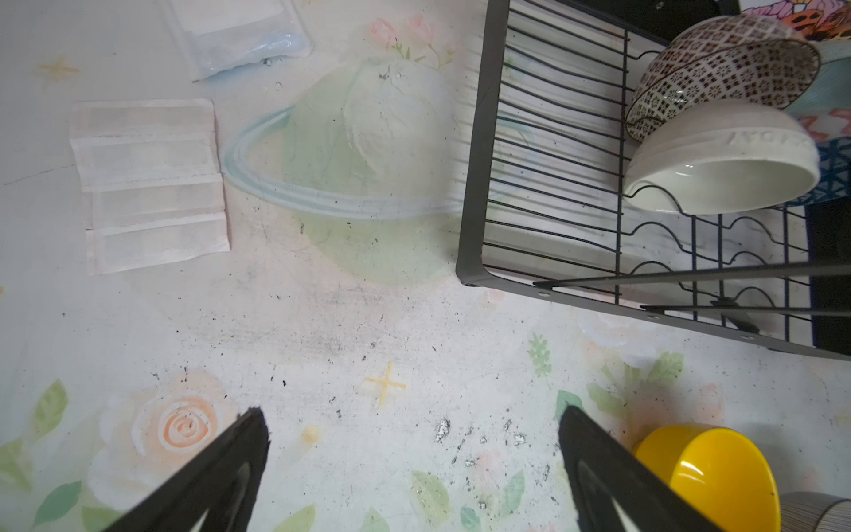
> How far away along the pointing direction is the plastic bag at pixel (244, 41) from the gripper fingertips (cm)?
23.0 cm
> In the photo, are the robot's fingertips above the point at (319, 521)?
yes
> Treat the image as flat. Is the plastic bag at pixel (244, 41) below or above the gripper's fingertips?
above
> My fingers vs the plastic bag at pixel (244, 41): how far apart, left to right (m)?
left 0.135 m
